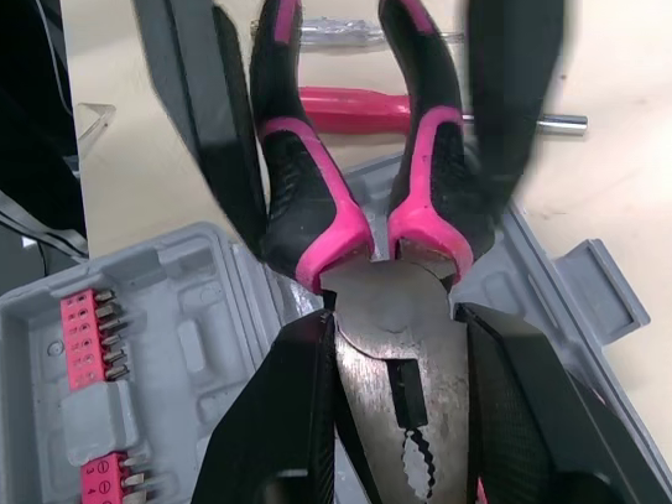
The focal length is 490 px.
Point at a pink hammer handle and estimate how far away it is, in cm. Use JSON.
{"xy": [352, 112], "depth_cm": 25.8}
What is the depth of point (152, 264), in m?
0.236
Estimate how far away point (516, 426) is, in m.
0.064
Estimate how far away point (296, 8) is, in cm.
13.3
